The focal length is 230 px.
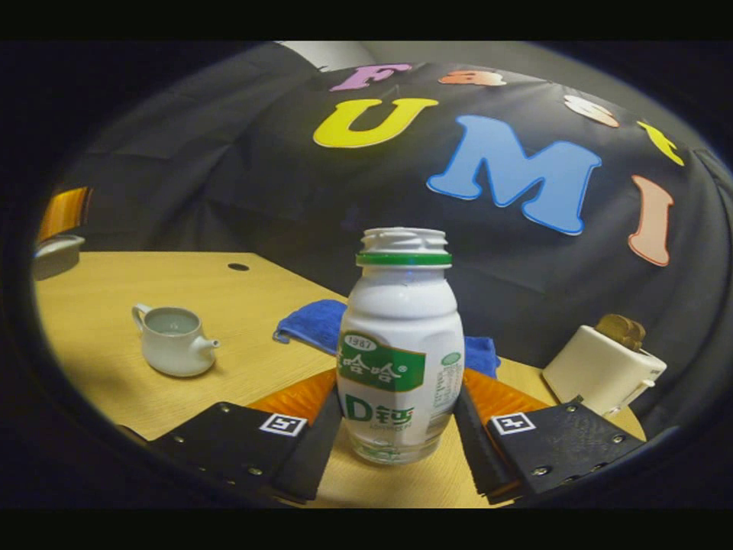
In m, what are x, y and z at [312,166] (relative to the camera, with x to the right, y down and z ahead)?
(-0.155, -0.348, 0.561)

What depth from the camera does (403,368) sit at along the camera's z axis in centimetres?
8.4

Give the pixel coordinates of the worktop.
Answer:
(251,290)

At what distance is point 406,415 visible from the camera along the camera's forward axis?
0.086 m

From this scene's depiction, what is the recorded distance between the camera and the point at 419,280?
9.1 centimetres

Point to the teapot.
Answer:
(172, 340)

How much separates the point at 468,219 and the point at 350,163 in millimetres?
324

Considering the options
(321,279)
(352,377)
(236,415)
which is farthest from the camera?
(321,279)

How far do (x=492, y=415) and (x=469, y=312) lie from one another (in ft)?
1.279

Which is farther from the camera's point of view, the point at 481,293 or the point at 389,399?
the point at 481,293

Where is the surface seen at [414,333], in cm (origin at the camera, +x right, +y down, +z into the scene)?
(1.8, 2.5, 8.4)

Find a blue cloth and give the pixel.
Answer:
[309, 320]

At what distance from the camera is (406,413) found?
8.6 centimetres

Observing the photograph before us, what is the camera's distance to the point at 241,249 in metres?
0.729

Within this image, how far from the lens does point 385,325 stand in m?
0.086

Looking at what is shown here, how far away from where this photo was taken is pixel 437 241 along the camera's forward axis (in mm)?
94

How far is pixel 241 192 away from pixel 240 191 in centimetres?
1.1

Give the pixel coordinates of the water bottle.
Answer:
(400, 344)

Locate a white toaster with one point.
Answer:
[604,370]

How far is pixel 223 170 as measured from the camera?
2.038 ft

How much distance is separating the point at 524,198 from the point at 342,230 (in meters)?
0.419

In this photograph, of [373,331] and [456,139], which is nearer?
[373,331]
